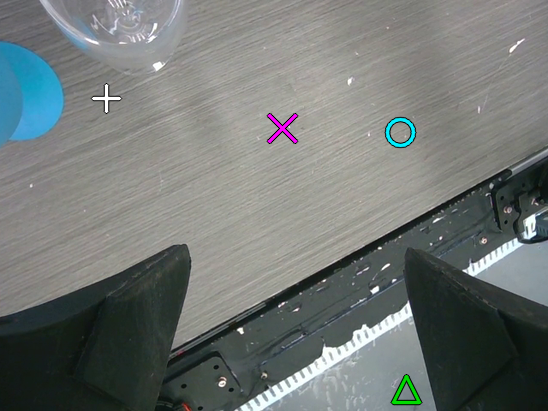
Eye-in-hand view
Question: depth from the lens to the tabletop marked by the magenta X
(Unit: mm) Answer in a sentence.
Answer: The tabletop marked by the magenta X lies at roughly 380 mm from the camera.

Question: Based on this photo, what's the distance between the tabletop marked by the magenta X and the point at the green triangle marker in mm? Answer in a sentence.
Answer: In the real scene, the tabletop marked by the magenta X and the point at the green triangle marker are separated by 435 mm, point to point.

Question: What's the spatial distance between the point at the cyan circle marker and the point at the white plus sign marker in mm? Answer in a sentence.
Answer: A straight line from the point at the cyan circle marker to the point at the white plus sign marker would be 304 mm long.

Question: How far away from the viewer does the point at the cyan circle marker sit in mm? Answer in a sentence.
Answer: From where the picture was taken, the point at the cyan circle marker is about 420 mm away.

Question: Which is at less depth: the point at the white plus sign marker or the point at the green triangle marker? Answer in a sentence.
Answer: Of the two, the point at the white plus sign marker and the point at the green triangle marker, the one nearest the camera is the point at the white plus sign marker.

